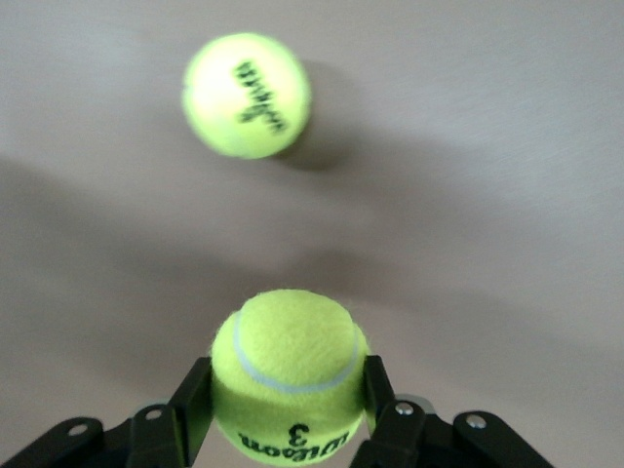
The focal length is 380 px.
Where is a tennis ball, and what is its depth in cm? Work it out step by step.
Position in the image: (289, 353)
Edge pixels: (213, 377), (363, 377)
Span in pixels = 363 - 213 = 150 px
Real span ≈ 5.5 cm
Distance from the camera = focal length · real span / span in pixels = 380 · 5.5 / 150 = 13.9 cm
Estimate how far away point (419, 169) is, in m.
0.234
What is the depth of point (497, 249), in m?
0.233
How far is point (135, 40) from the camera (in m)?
0.260
